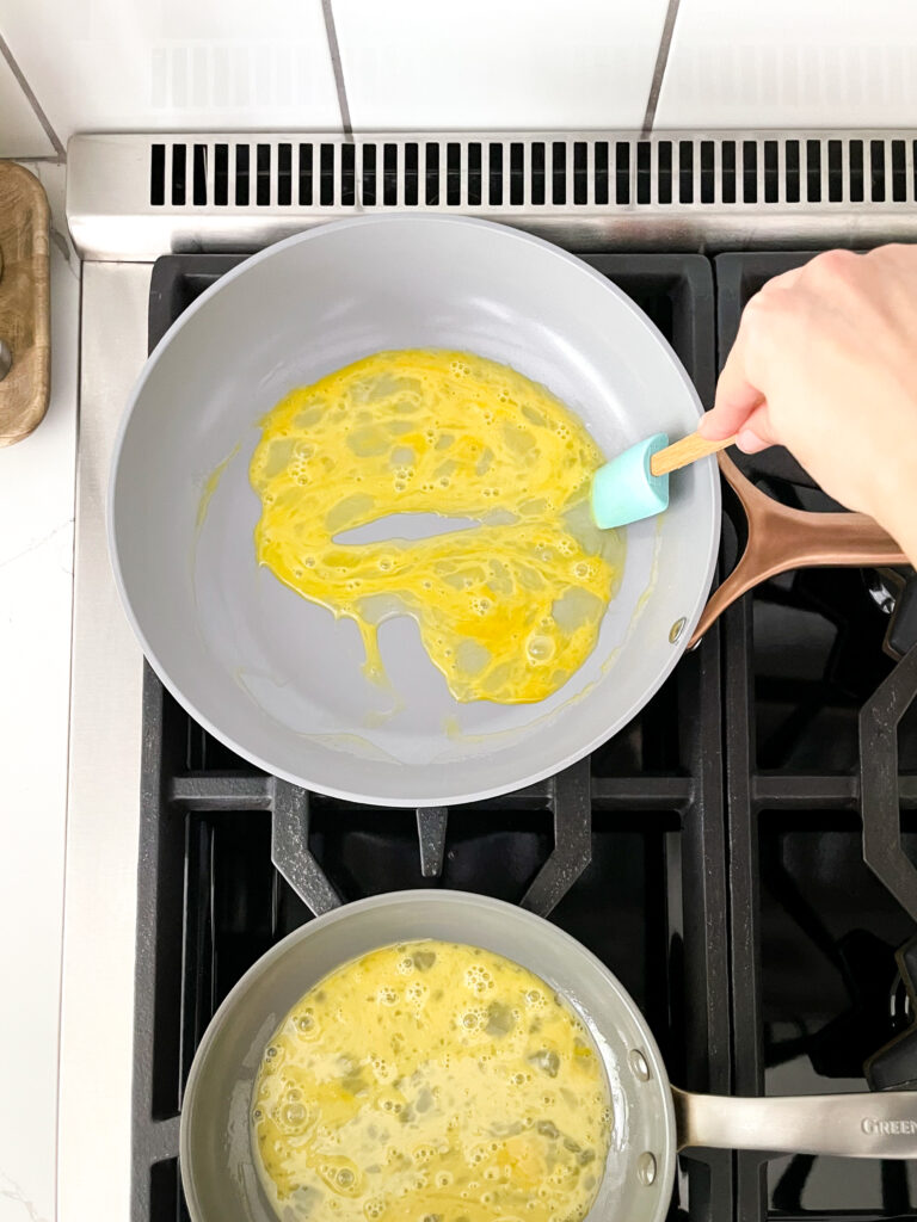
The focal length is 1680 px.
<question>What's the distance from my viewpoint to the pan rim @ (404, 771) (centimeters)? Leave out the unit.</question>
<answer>82.9</answer>
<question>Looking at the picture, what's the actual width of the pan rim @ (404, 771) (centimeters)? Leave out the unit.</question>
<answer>28.5</answer>
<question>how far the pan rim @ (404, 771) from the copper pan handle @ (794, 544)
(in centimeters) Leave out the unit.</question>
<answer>22.0</answer>
